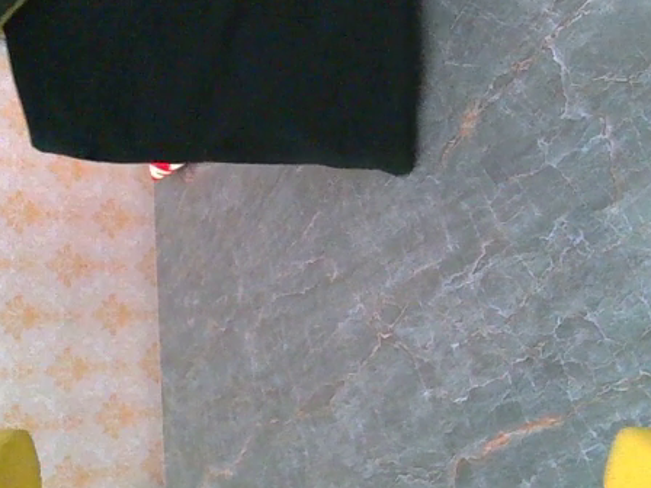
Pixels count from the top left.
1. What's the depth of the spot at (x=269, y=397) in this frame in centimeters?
50.5 centimeters
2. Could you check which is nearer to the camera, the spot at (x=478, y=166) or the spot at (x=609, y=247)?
the spot at (x=609, y=247)
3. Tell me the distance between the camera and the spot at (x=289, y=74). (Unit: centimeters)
35.4 centimeters
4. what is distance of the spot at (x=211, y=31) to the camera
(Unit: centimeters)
33.6 centimeters
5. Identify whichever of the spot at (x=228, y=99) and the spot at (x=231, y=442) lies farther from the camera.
the spot at (x=231, y=442)
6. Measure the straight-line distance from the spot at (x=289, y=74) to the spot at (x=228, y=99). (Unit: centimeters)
4.1 centimeters
